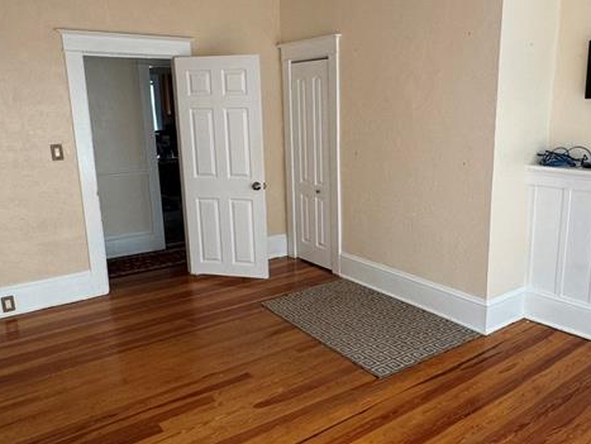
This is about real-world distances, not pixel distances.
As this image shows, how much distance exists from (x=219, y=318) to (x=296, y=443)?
1.59 m

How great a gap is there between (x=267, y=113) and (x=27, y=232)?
232 centimetres

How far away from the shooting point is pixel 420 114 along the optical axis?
358 cm

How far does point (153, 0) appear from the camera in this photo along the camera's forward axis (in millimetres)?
4276

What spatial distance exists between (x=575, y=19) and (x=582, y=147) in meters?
0.82

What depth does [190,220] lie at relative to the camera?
4.78m

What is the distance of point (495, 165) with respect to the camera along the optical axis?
315cm

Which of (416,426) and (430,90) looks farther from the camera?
(430,90)

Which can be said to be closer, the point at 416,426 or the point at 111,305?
the point at 416,426

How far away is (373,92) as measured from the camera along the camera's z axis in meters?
3.93

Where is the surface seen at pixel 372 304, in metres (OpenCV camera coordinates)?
(0.62, 0.64, 3.96)

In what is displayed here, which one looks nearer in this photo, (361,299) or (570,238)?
(570,238)

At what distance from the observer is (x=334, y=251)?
15.3ft

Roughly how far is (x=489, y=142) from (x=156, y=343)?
254cm

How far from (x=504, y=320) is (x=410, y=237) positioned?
897 mm

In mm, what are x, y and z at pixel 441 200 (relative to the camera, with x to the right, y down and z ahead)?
(1047, -152, 3546)

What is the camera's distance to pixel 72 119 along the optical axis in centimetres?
408

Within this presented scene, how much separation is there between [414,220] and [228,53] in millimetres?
2335

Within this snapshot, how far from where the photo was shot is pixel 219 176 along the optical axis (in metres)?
4.61

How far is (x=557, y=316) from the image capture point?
3.38 m

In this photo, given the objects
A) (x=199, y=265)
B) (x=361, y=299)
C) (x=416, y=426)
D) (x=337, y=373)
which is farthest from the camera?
(x=199, y=265)

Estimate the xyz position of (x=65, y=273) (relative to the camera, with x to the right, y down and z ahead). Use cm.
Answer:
(-181, 41, 424)

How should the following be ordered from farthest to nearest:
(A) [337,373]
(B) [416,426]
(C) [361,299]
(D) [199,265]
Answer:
1. (D) [199,265]
2. (C) [361,299]
3. (A) [337,373]
4. (B) [416,426]
